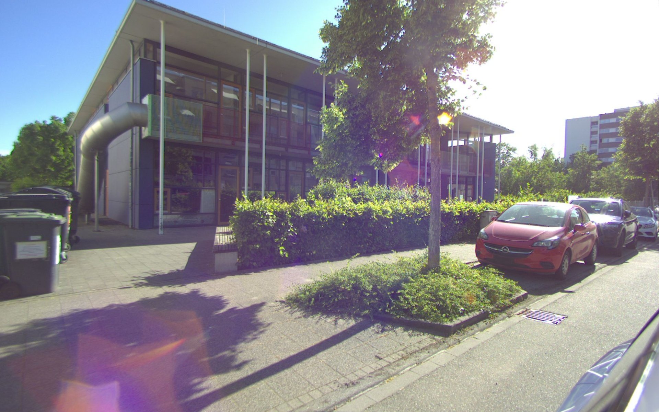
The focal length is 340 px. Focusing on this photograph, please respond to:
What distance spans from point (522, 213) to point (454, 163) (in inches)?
645

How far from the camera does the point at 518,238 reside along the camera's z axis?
7.42 m

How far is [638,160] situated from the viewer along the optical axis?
64.9 feet

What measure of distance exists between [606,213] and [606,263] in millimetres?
3200

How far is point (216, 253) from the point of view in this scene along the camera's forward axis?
6.05 m

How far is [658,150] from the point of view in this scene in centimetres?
1918

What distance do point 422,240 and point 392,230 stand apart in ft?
4.45

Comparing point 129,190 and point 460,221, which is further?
point 129,190

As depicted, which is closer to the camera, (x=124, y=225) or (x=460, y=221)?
(x=460, y=221)

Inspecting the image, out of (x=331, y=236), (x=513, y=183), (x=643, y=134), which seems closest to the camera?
(x=331, y=236)

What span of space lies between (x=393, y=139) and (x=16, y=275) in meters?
5.98

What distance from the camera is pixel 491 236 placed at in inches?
282

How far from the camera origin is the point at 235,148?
48.8 feet

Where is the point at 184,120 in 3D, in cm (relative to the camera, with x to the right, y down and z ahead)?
(-506, -283, 1229)

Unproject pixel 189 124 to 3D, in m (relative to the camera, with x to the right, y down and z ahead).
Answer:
(-4.92, -2.72, 12.38)

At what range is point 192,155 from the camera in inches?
566

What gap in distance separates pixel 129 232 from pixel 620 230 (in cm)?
1501

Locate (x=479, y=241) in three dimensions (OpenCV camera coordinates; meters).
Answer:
(3.37, 0.83, 7.43)

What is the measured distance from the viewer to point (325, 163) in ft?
22.1

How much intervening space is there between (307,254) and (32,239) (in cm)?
491

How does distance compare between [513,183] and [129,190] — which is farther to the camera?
[513,183]

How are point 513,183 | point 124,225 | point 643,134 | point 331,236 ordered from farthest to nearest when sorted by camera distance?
point 513,183 > point 643,134 > point 124,225 > point 331,236

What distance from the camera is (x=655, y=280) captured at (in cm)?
663
